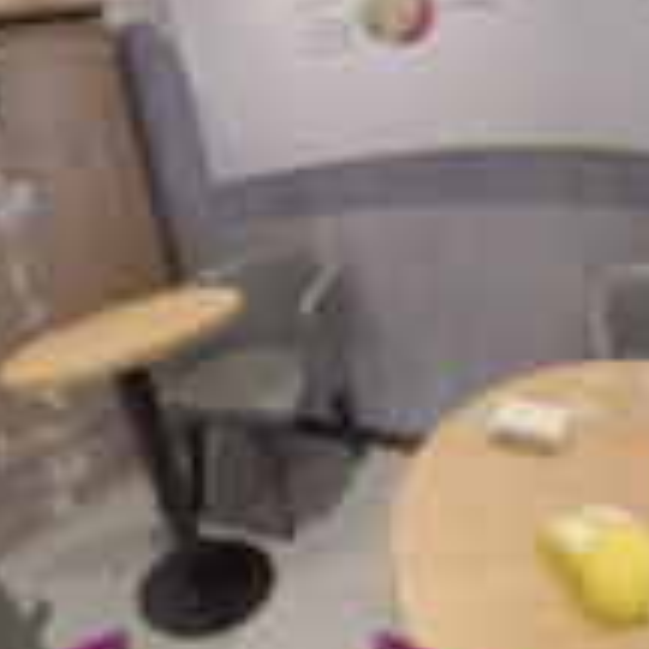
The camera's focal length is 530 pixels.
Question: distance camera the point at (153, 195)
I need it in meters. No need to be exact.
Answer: 2.1 m

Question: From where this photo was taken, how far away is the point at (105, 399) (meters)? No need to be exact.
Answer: 1.8 m

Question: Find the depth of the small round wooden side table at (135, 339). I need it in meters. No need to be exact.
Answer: 0.9 m

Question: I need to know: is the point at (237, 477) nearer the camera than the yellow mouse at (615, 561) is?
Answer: no

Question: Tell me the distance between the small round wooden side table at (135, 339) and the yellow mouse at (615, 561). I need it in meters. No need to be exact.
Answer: 0.9 m

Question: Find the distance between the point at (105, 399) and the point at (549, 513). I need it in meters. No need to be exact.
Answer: 1.8 m

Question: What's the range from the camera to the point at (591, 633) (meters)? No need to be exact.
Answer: 0.2 m

